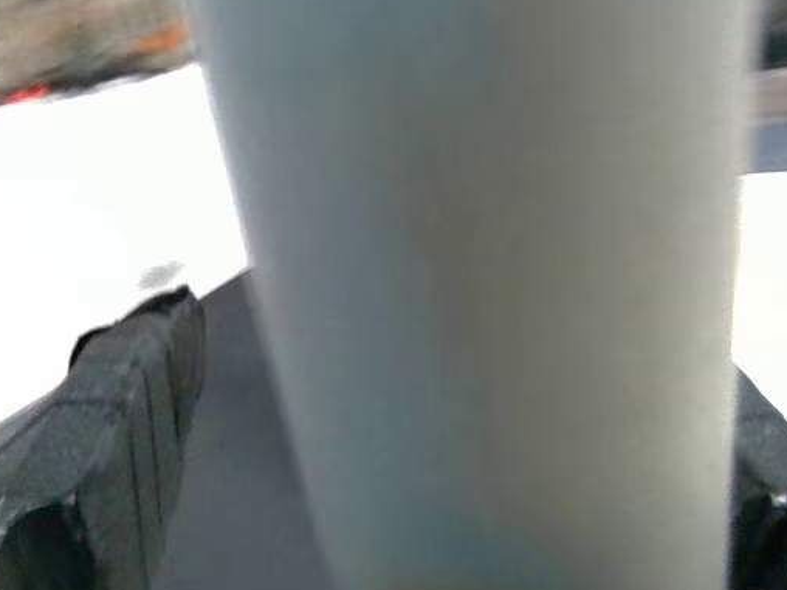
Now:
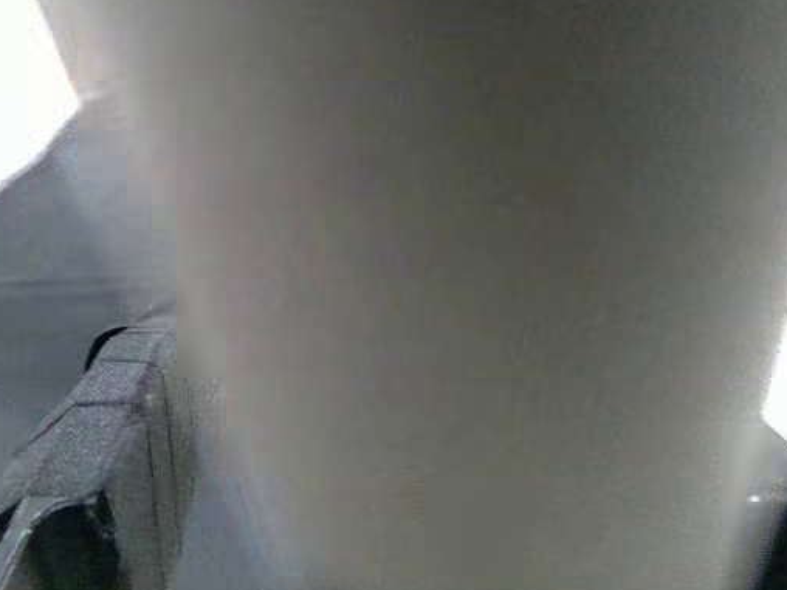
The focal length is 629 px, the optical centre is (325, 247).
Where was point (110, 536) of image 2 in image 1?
on the gripper
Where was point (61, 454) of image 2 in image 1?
on the gripper
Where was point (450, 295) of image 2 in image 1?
out of view
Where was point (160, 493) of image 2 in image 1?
on the gripper
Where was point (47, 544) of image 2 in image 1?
on the gripper
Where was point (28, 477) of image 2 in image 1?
on the gripper
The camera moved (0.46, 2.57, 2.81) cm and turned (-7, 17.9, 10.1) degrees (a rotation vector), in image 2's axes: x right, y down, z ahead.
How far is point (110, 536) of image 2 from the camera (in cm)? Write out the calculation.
In image 1: it moves with the camera, so can't triangulate
Depth ≈ 6.2 cm
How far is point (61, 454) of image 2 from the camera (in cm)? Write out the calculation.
In image 1: it moves with the camera, so can't triangulate
Depth ≈ 6.6 cm
